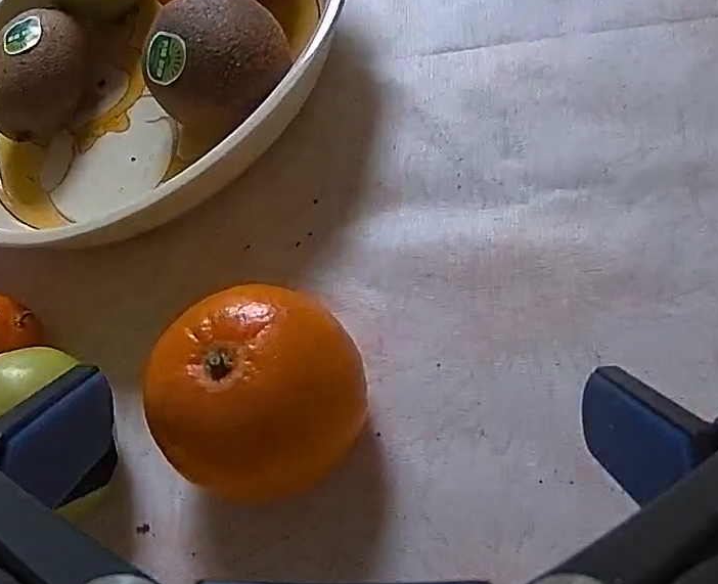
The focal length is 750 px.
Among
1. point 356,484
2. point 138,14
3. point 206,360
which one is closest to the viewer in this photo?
point 206,360

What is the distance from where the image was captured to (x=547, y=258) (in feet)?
0.73

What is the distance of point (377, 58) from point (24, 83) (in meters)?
0.14

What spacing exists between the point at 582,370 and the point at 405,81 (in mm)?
128

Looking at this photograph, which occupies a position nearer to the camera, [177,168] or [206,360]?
[206,360]

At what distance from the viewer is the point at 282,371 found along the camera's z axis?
0.18m

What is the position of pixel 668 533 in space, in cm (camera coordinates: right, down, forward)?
(3.1, 2.5, 6.9)

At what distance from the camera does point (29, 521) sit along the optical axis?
0.228 feet

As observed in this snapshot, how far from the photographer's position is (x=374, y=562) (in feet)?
0.65

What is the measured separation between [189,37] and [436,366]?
136 millimetres

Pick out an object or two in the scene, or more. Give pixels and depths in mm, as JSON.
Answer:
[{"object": "large orange", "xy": [256, 389], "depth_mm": 183}]

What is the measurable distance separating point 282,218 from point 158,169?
5.8 cm

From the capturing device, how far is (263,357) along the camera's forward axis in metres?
0.19

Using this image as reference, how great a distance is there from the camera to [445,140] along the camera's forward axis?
0.836 ft

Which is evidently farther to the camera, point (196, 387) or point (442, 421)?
point (442, 421)

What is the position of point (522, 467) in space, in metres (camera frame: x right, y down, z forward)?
(0.043, 0.048, 0.197)

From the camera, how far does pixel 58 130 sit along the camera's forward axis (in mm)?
305

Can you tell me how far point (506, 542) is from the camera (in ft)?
0.62
